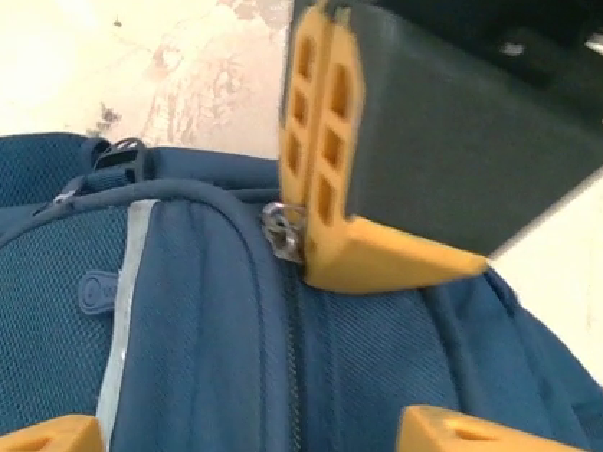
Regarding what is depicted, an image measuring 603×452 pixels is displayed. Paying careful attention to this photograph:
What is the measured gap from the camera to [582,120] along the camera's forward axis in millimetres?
112

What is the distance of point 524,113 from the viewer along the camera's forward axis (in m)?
0.104

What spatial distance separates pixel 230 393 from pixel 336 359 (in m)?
0.026

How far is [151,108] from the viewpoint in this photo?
1.210 ft

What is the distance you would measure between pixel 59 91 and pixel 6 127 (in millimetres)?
47

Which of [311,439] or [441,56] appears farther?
[311,439]

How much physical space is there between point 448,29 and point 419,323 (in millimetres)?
72

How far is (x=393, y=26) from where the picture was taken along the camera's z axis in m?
0.093

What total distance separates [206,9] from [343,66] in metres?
0.329

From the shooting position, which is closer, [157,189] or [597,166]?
[597,166]

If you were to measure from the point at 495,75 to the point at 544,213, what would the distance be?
3.3 centimetres

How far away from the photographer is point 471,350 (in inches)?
5.79

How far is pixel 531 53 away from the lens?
0.104 metres

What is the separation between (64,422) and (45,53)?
0.413 metres

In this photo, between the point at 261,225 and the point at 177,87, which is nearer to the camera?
the point at 261,225

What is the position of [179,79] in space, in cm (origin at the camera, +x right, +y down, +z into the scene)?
(-8.3, -10.0, 37.6)

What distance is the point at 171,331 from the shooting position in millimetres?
138

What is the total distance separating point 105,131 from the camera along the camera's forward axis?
36.8 centimetres

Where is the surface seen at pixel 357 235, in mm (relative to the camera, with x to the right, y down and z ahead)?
(11, 2, 109)

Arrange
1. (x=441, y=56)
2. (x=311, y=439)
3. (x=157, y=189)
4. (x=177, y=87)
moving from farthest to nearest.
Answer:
(x=177, y=87), (x=157, y=189), (x=311, y=439), (x=441, y=56)

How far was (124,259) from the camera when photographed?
0.158 metres

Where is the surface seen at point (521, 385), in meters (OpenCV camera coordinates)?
(0.056, 0.041, 0.150)

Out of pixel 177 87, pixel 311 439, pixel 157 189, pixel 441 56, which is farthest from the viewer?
pixel 177 87
